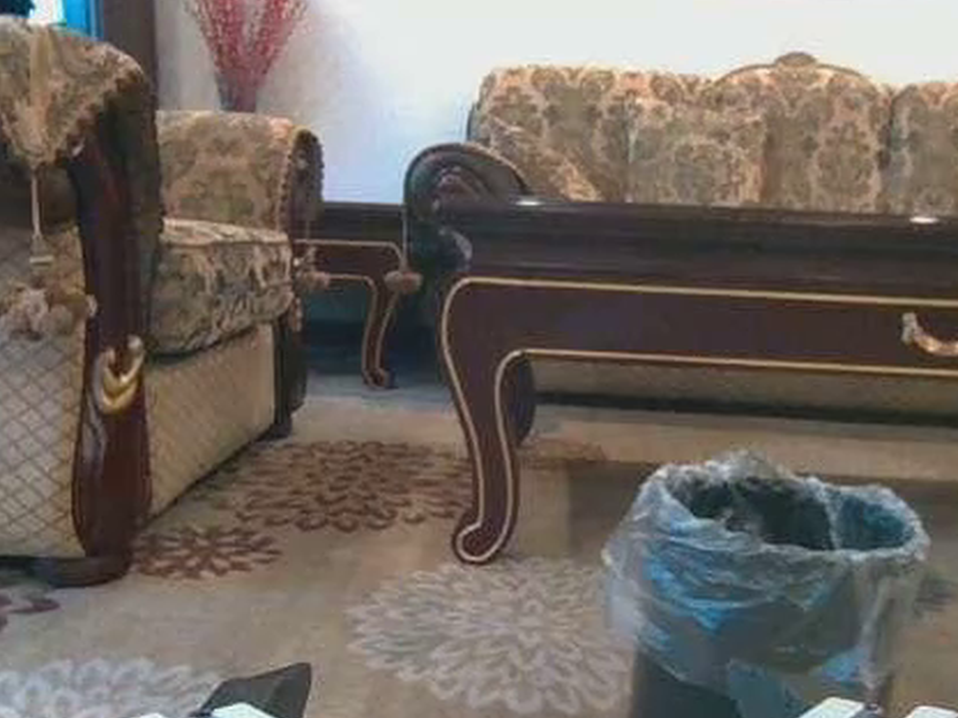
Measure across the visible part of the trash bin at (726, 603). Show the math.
True size: about 24.1 cm
Endpoints: (608, 616), (920, 583)
Size in pixels = sqrt((920 - 608)^2 + (616 - 583)^2) = 314 px
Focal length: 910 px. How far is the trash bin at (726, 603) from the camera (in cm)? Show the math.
Depth = focal length * true size / size in pixels = 910 * 24.1 / 314 = 69.8 cm
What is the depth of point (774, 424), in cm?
234.9
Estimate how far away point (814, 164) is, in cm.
281.1
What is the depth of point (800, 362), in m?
1.199
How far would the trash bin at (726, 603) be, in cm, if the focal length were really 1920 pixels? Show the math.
Depth = focal length * true size / size in pixels = 1920 * 24.1 / 314 = 147.4 cm
